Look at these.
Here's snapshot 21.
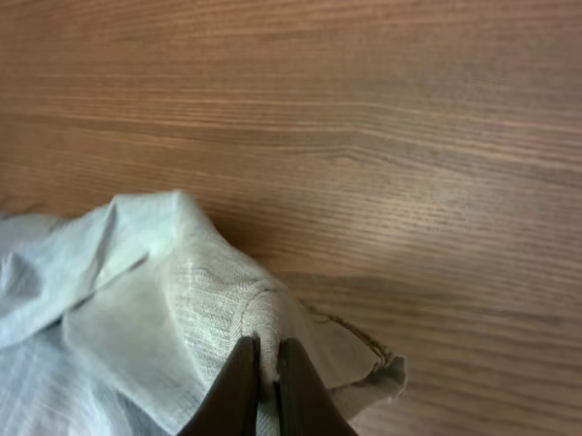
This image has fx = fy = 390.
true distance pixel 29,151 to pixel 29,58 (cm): 11
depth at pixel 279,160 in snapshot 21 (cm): 32
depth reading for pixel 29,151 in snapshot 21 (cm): 40
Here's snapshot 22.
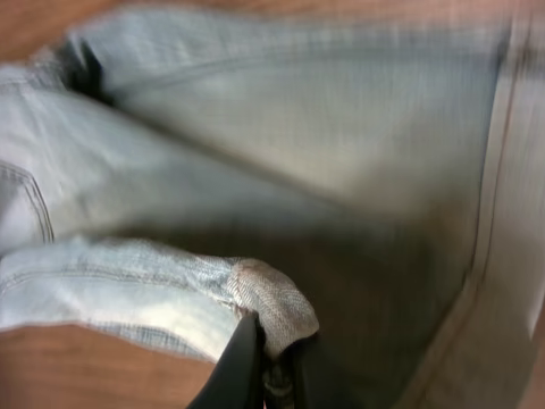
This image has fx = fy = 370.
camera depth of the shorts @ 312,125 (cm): 20
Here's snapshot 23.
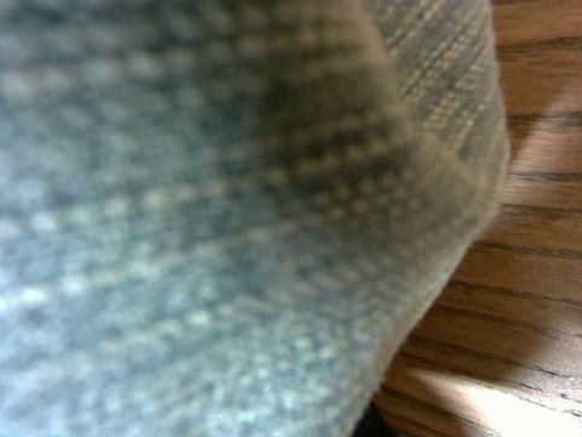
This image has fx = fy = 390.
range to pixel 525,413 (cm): 8
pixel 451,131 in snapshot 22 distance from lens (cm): 18
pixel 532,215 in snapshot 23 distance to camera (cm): 7
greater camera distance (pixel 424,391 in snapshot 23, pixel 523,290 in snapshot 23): pixel 424,391 in snapshot 23
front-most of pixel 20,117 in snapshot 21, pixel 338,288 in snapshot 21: pixel 338,288 in snapshot 21
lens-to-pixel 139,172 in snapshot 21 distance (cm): 36
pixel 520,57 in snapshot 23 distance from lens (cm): 6
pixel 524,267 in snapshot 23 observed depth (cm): 7
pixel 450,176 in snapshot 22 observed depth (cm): 18
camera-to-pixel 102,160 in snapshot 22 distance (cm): 26
